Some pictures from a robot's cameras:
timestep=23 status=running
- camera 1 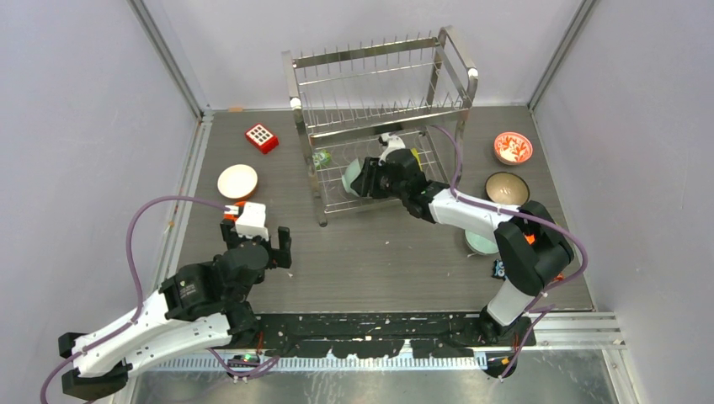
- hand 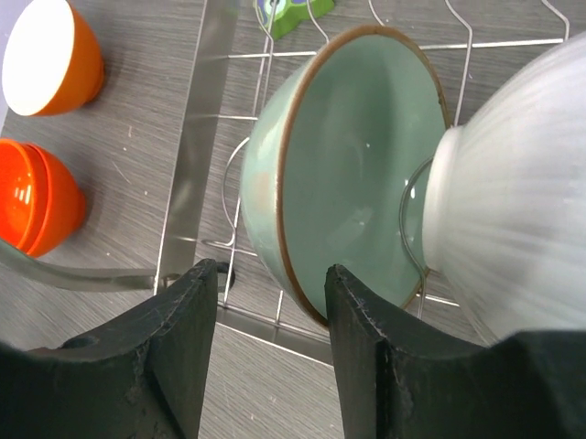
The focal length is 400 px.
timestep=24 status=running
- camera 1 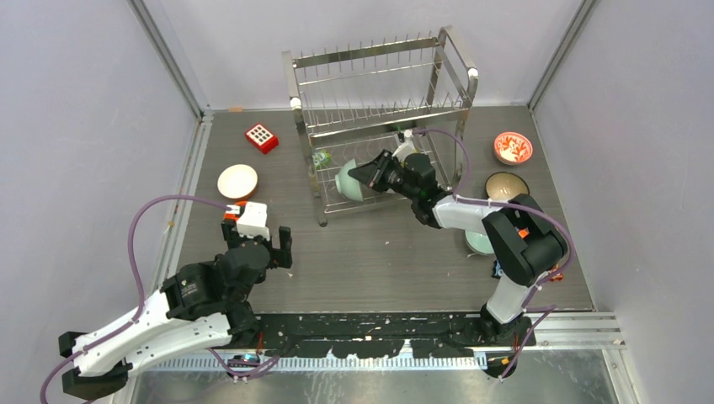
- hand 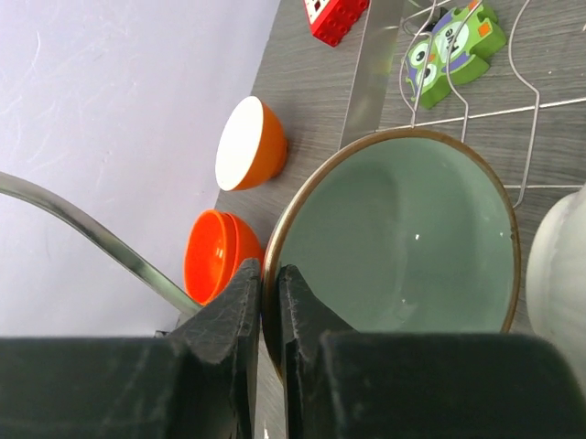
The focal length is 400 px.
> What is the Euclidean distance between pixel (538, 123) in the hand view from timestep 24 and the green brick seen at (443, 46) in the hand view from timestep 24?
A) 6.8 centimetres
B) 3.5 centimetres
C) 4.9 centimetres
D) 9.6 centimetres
D
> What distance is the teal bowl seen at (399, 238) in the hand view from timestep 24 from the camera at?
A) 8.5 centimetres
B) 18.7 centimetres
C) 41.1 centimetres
B
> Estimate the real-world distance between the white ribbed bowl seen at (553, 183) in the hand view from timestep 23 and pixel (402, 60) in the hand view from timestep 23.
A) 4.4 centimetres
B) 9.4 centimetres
B
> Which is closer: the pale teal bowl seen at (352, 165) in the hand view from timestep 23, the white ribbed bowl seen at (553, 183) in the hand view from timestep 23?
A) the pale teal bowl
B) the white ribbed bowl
B
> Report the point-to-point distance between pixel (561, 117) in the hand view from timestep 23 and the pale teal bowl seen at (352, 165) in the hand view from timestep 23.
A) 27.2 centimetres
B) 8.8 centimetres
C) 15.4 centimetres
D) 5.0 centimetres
B
